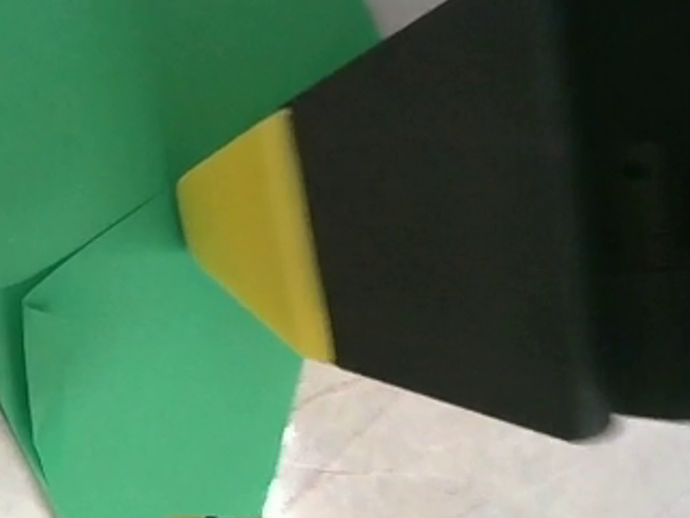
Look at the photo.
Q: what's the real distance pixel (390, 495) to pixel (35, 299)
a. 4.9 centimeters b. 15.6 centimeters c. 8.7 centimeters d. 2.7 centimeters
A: c
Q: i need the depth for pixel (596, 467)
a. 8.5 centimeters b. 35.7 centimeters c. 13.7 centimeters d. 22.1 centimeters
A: d
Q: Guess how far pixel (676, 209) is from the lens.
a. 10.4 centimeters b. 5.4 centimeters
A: a
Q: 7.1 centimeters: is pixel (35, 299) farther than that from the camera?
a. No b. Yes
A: b
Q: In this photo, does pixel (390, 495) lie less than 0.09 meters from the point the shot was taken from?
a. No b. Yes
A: a
